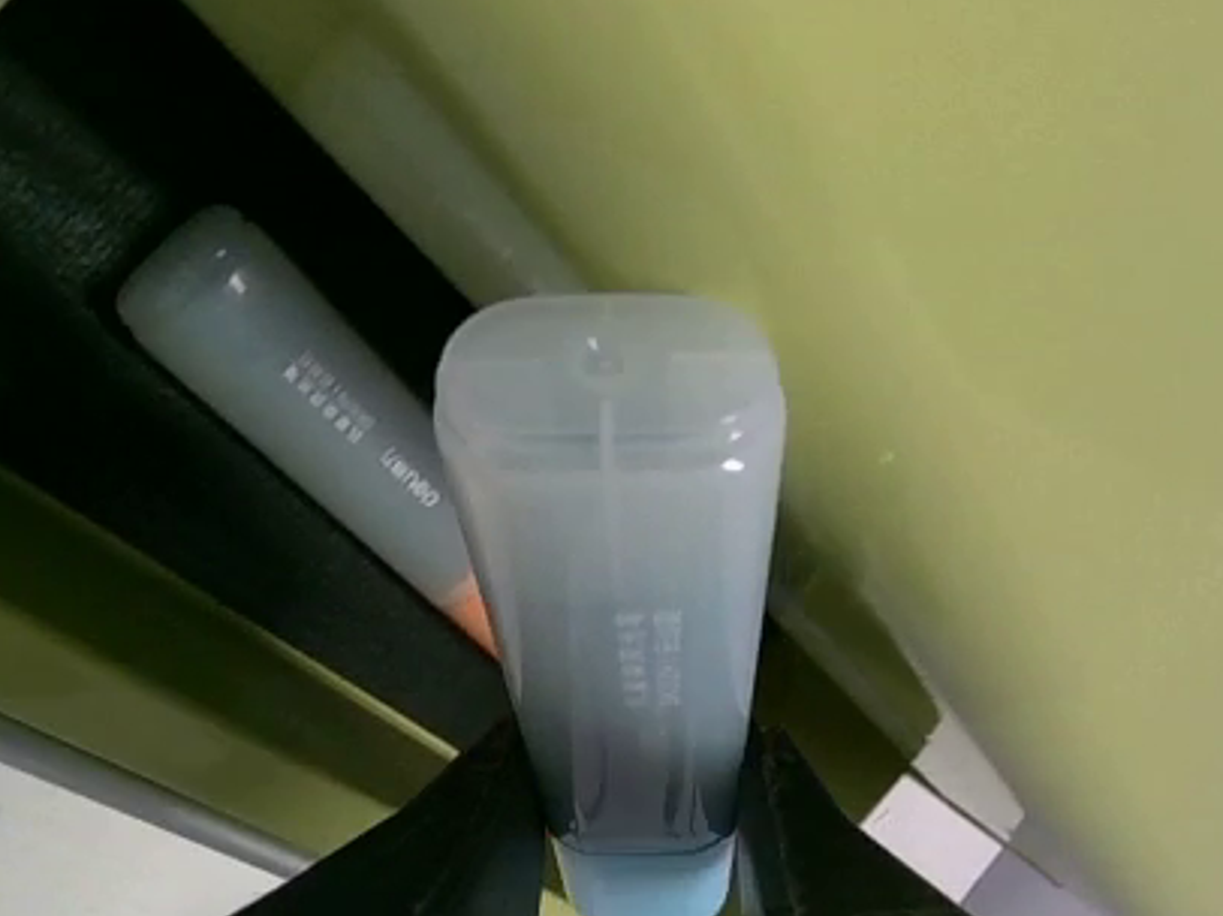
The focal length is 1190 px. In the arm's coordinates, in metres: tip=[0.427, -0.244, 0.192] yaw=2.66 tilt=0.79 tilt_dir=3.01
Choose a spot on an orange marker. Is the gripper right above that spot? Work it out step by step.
Orange marker: pixel (302, 393)
Going straight down, the gripper lands at: (336, 515)
Offset right in the picture ≈ -0.002 m
Offset up in the picture ≈ 0.024 m
Picture right, in the arm's axes = (cos(yaw), sin(yaw)) = (cos(2.66), sin(2.66)) = (-0.886, 0.463)
Picture up, in the arm's axes = (-sin(yaw), cos(yaw)) = (-0.463, -0.886)
Move = offset right × picture right + offset up × picture up = -0.002 × (-0.886, 0.463) + 0.024 × (-0.463, -0.886) = (-0.009, -0.022) m
Target = tip + move = (0.427, -0.244) + (-0.009, -0.022) = (0.418, -0.266) m
Length of the move = √((-0.009)² + (-0.022)²) = 0.024 m
Lined up (within 0.02 m)? 0.024 ≥ 0.02, so no
